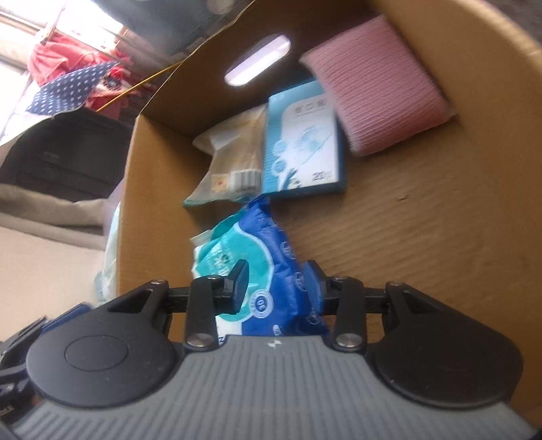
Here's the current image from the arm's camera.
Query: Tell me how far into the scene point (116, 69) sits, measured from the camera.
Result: 112.3 cm.
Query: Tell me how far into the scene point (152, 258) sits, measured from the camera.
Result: 19.4 cm.
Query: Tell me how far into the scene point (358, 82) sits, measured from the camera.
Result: 16.1 cm.
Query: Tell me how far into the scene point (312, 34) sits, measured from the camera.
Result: 19.3 cm.
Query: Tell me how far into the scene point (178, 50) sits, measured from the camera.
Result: 105.7 cm.
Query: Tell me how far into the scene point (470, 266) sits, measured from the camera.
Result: 12.5 cm.
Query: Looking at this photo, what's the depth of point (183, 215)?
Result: 23.8 cm.
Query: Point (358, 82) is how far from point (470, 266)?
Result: 15.0 cm.
